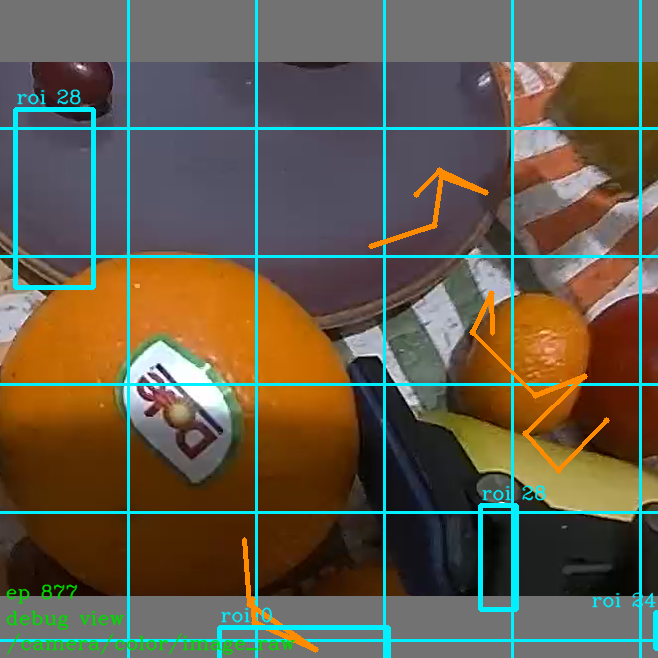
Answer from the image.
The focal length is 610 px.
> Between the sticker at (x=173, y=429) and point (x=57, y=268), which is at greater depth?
point (x=57, y=268)
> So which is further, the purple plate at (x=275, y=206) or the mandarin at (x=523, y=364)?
purple plate
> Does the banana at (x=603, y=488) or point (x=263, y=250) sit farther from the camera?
point (x=263, y=250)
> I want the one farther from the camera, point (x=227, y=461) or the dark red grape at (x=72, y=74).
dark red grape at (x=72, y=74)
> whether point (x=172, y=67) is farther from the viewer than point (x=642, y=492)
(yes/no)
Yes.
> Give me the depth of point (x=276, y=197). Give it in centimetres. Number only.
17.5
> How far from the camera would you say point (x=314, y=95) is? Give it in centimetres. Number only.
19.4
